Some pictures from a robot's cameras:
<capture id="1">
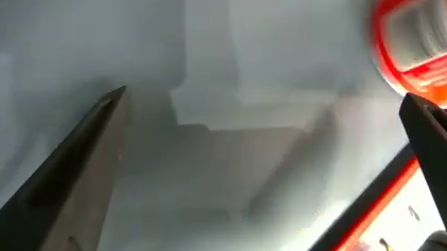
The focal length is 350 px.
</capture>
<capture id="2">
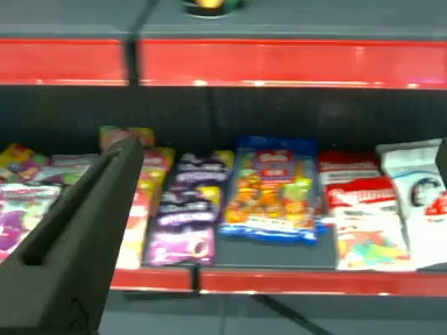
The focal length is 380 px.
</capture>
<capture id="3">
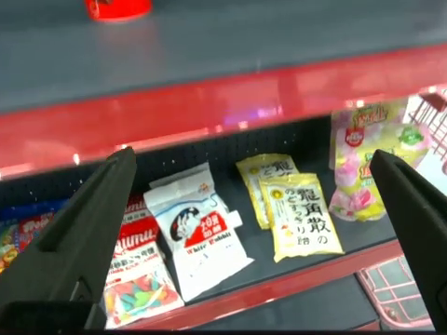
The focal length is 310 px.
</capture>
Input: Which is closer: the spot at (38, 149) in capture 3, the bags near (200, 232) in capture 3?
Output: The spot at (38, 149) in capture 3 is closer.
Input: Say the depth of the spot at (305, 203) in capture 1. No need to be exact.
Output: It's about 15 centimetres away.
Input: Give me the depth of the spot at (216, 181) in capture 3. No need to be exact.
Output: It's 69 centimetres away.
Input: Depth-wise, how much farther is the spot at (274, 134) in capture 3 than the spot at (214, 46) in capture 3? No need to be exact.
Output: Around 45 centimetres, I think.
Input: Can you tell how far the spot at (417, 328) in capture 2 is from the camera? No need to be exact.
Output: Somewhere near 90 centimetres.
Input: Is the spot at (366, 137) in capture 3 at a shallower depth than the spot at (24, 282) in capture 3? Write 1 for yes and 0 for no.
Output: 0
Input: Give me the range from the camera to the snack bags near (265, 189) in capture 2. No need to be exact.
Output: Estimated at 68 centimetres.
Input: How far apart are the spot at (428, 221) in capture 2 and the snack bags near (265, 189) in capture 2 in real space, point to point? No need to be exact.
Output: That's roughly 29 centimetres.
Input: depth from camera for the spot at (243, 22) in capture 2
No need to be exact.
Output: 34 centimetres from the camera.
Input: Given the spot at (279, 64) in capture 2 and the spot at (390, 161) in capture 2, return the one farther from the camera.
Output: The spot at (390, 161) in capture 2, I'd say.
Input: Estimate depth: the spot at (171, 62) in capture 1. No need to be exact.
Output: Depth: 15 centimetres.
